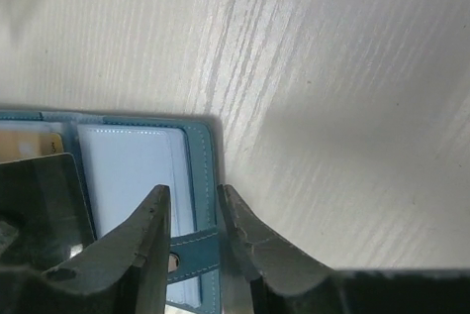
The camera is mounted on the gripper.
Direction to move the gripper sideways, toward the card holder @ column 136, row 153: left.
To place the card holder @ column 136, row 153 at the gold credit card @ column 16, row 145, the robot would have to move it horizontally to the left in the image.
